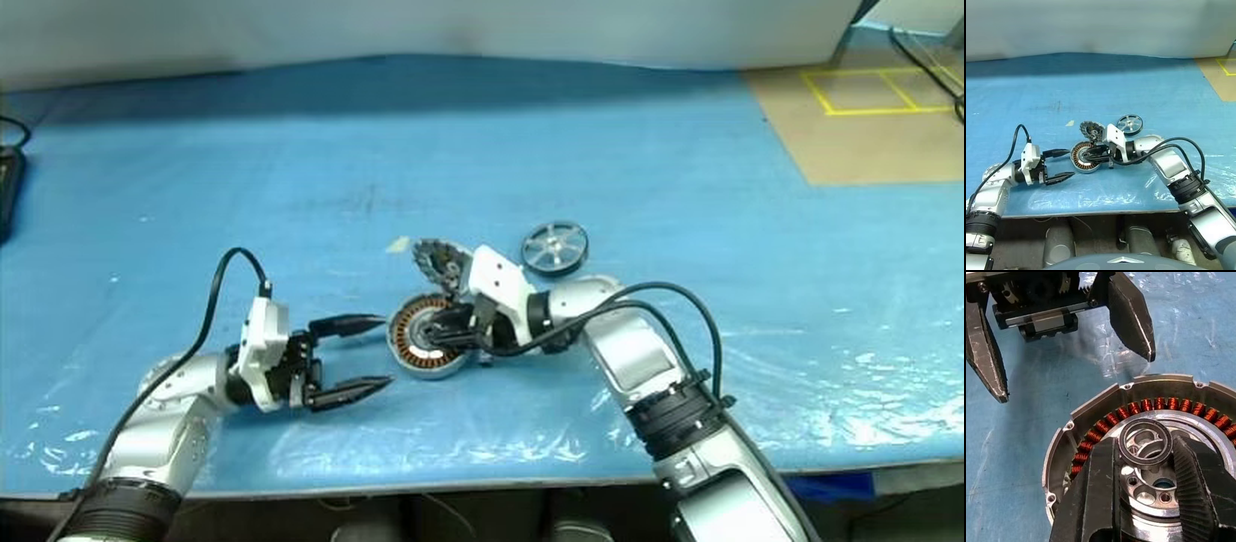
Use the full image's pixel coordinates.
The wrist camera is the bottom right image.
Give me the depth of point x=1117, y=408.
132mm
between point x=1123, y=466 and point x=1108, y=280 which is further from camera
point x=1108, y=280
Between point x=998, y=358 and point x=1113, y=434, which is further from where the shot was taken?
point x=998, y=358
How far is point x=998, y=358 from point x=973, y=341?
13mm
